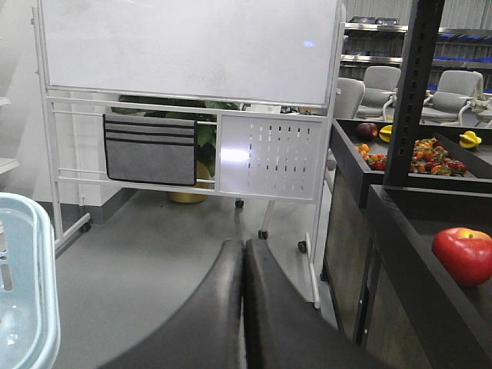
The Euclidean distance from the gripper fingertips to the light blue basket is 0.313m.
